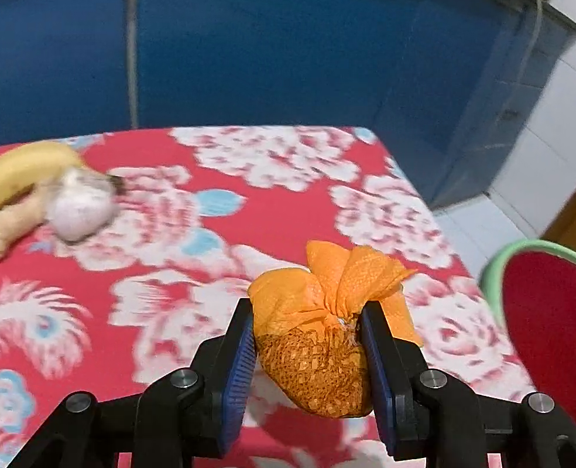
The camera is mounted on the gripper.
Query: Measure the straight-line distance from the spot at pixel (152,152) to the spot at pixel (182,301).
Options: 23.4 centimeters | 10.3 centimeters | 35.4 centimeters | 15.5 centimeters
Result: 15.5 centimeters
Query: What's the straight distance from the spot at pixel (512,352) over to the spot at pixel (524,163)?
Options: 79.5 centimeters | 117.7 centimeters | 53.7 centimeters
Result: 117.7 centimeters
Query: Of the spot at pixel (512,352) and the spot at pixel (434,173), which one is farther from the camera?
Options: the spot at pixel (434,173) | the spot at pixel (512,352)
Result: the spot at pixel (434,173)
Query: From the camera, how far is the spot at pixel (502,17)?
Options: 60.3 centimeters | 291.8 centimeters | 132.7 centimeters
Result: 60.3 centimeters
